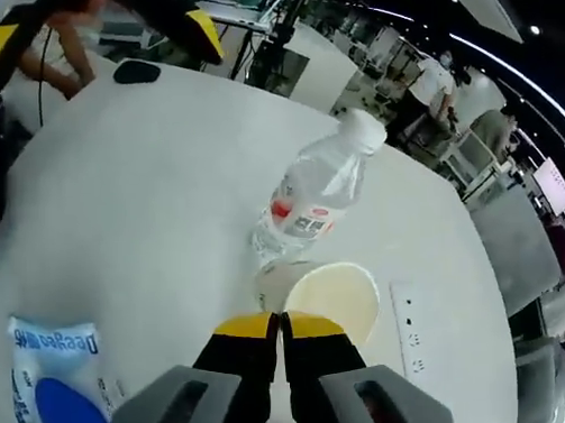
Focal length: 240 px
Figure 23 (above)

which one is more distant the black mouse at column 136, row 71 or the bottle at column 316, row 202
The black mouse
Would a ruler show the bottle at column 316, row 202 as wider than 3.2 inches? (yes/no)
No
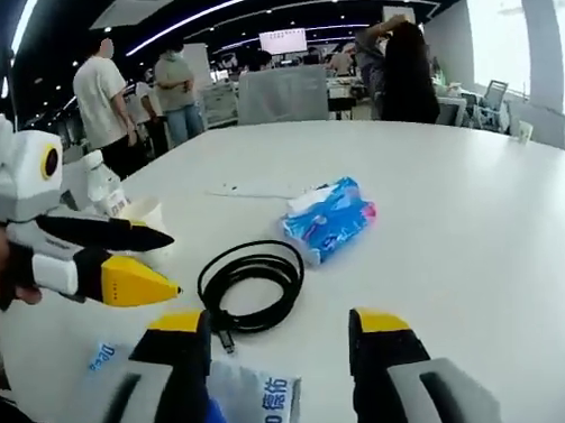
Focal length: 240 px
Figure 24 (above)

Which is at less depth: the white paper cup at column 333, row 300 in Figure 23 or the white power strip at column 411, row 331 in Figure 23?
The white paper cup
